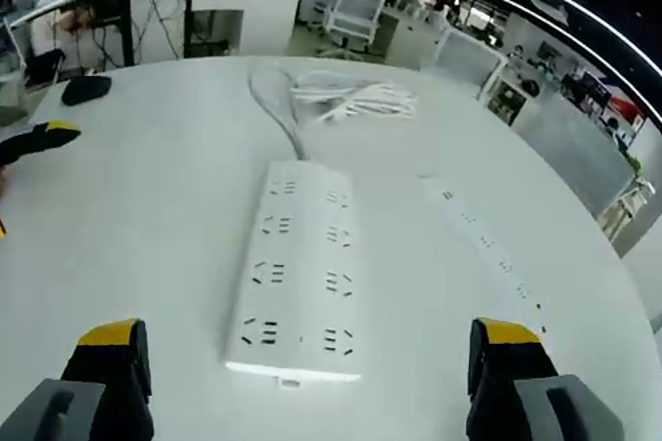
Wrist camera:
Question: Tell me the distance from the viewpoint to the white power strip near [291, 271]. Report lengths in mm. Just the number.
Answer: 206

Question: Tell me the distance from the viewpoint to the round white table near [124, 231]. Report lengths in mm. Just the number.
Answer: 222

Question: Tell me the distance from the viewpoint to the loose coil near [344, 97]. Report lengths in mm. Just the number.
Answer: 401

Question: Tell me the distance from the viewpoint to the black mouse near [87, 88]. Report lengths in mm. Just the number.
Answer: 343

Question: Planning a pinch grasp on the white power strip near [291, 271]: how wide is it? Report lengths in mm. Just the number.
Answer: 91

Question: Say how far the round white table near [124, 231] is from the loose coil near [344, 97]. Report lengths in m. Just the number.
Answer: 0.341

